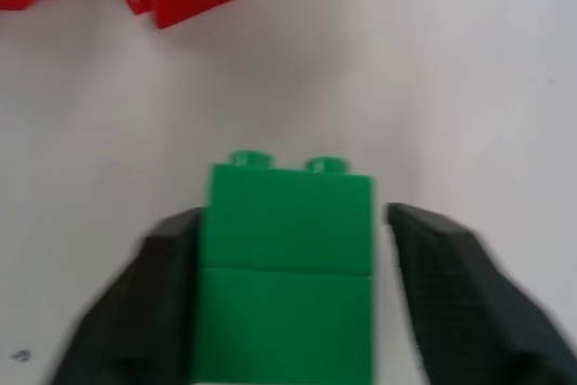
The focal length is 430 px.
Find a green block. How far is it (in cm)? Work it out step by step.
Pixel: (272, 326)
Edge pixels: (195, 325), (370, 331)
Size in the image = √((370 - 195)² + (331 - 325)²) = 175 px
Real size ≈ 3.3 cm
Depth = focal length × real size / size in the image = 430 × 3.3 / 175 = 8.1 cm
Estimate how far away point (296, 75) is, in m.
0.125
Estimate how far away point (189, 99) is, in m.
0.120
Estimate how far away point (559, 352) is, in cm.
6.3
